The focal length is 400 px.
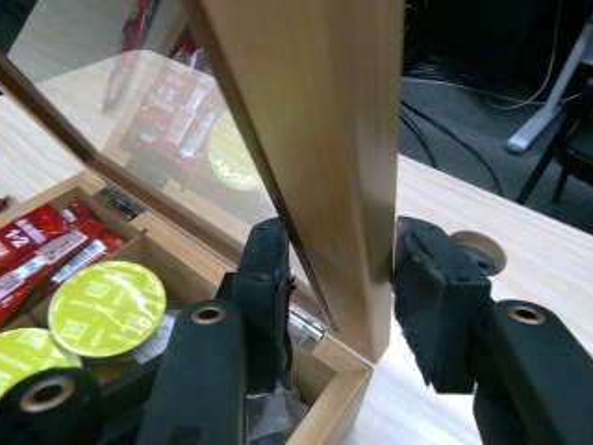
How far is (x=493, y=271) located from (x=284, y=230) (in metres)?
0.277

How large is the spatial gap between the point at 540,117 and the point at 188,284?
186.3 centimetres

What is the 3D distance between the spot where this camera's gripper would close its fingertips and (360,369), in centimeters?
9.1

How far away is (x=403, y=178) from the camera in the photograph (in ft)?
1.303

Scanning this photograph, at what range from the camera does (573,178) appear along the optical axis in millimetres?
1414

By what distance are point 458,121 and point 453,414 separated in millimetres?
1657

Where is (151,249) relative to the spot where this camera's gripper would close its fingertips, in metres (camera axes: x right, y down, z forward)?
(-0.096, 0.007, 0.124)

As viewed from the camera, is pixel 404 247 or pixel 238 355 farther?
pixel 404 247

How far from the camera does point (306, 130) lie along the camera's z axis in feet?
0.205

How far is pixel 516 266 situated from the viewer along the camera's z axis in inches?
12.61

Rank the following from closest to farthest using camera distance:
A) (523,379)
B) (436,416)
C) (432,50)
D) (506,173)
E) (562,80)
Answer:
(523,379) < (436,416) < (506,173) < (562,80) < (432,50)

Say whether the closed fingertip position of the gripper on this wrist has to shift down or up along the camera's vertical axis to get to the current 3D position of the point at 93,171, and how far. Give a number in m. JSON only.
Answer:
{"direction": "up", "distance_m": 0.042}

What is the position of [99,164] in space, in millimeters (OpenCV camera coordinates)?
(-129, -38, 265)

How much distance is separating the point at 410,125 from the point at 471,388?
1.696m

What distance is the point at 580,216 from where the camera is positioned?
4.220 feet

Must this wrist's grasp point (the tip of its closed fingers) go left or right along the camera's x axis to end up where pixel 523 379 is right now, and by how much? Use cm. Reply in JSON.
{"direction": "right", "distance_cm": 2.1}

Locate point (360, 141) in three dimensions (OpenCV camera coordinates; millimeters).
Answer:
(10, -13, 63)

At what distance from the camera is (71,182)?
10.54 inches

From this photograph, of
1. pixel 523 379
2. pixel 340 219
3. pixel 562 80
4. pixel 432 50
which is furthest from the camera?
pixel 432 50

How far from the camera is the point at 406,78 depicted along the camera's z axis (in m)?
1.953

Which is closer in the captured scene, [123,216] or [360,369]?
[360,369]

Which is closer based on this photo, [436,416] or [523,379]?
[523,379]

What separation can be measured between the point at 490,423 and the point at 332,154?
2.12 inches

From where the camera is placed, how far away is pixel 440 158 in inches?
59.12

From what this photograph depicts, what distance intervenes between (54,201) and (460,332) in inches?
10.29

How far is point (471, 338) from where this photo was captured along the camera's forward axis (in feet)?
0.244

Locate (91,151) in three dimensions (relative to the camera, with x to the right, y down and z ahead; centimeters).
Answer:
(-12.7, -4.4, 25.1)
